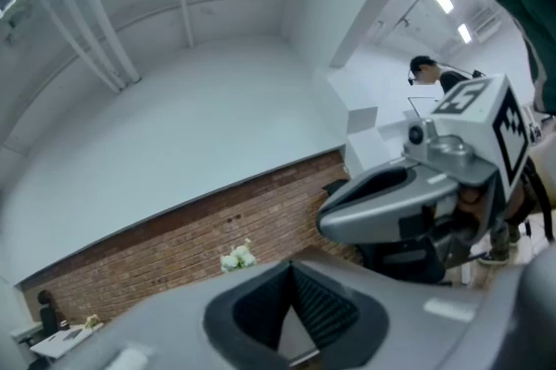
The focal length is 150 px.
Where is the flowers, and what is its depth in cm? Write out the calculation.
Pixel: (239, 257)
Opposite edges: (220, 262), (251, 251)
Size in pixels = √((251 − 220)² + (262 − 251)²) = 33 px
Physical size ≈ 14.0 cm
Depth = focal length × physical size ÷ size in pixels = 150 × 14.0 ÷ 33 = 63.6 cm
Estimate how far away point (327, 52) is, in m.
1.086
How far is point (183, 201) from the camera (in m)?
0.928
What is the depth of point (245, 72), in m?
1.218
